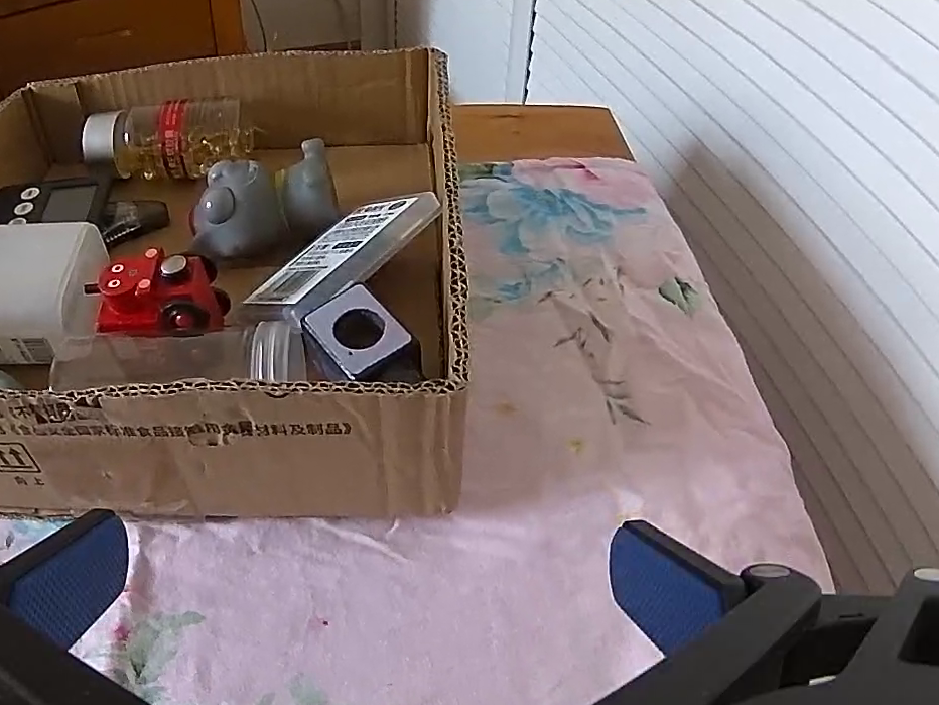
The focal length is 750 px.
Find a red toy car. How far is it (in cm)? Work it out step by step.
Position in the image: (161, 292)
Endpoints: (99, 295), (218, 289)
Apparent size = sqrt((218 - 99)^2 + (295 - 289)^2) = 119 px
True size: about 4.7 cm
Distance from the camera = focal length * true size / apparent size = 750 * 4.7 / 119 = 29.6 cm
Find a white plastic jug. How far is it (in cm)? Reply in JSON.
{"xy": [5, 292], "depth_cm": 29.3}
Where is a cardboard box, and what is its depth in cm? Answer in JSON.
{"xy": [156, 454], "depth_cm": 24.5}
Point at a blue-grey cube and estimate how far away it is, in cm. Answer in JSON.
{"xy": [363, 340], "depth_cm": 26.5}
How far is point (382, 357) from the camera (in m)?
0.25
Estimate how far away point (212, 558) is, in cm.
27.3
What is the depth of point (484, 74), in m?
1.04
